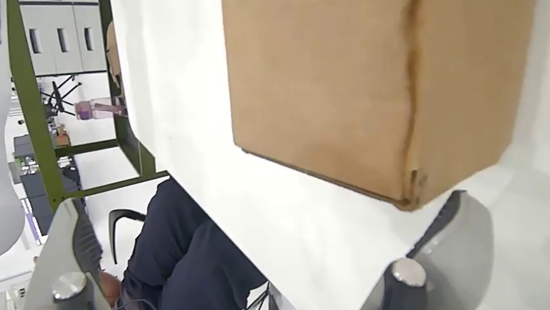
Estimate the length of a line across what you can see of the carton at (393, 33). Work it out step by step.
Actual size ~ 10.8 cm
Edge pixels: (225, 33), (531, 33)
Size in the image = 531 - 225 = 306 px
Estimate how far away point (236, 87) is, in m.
0.127
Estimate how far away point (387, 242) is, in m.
0.182
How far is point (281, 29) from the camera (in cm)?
9.7
